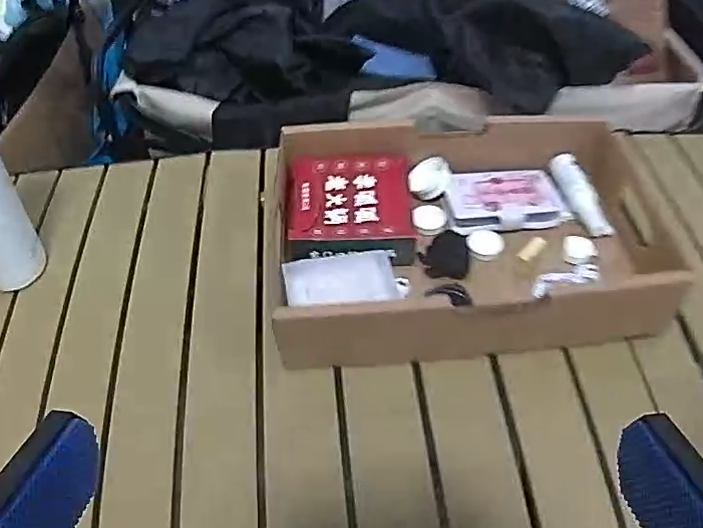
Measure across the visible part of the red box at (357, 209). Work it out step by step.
Actual size: about 10.5 cm
Edge pixels: (286, 209), (410, 209)
Size in the image = 410 - 286 = 124 px
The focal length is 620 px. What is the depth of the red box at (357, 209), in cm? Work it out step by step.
Distance from the camera = focal length * actual size / size in the image = 620 * 10.5 / 124 = 52.5 cm
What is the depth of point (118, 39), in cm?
72.1
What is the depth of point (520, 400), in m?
0.42
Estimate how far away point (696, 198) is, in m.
0.58
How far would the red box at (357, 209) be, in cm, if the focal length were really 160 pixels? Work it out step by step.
Distance from the camera = focal length * actual size / size in the image = 160 * 10.5 / 124 = 13.5 cm
